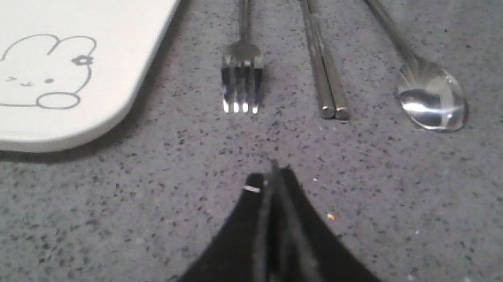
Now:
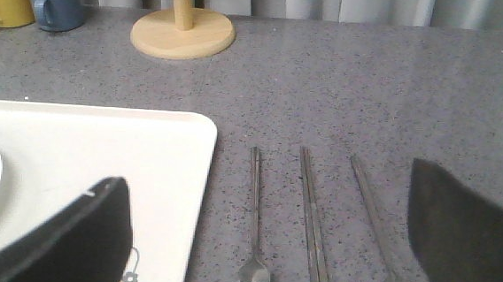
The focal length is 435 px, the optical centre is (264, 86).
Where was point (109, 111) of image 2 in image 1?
out of view
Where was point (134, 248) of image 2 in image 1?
[89, 38]
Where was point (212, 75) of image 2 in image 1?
out of view
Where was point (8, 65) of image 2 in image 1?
out of view
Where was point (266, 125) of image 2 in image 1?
out of view
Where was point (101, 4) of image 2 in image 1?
out of view
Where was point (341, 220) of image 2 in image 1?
[349, 30]
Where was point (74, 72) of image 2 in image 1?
out of view
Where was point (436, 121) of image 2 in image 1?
out of view
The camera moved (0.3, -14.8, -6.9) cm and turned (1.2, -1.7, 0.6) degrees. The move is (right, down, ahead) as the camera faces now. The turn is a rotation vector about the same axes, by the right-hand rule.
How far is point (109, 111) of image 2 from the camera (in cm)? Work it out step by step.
Match in image 1: out of view, so can't triangulate
Depth by eye ≈ 46.5 cm
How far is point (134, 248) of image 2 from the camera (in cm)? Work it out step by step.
Match in image 1: (89, 38)
Lens distortion: small
With the camera's turn undone = (89, 38) rotated by (-1.2, 1.7, -0.6) degrees = (104, 49)
Disparity in y = 49 - 248 = -199 px
Pixels from centre = 49 - 86 = -37 px
Depth = (focal length * move down - pixels from centre * move ahead) / disparity = (435 * (-14.8) - (-37) * (-6.9)) / (-199) = (-6438 - 255.3) / (-199) = -6693.3 / (-199) = 33.6 cm
